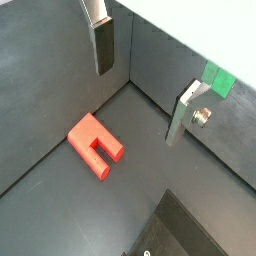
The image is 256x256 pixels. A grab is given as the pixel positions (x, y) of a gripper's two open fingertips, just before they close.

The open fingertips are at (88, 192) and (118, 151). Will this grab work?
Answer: No

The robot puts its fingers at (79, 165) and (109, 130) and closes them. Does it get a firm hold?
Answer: Yes

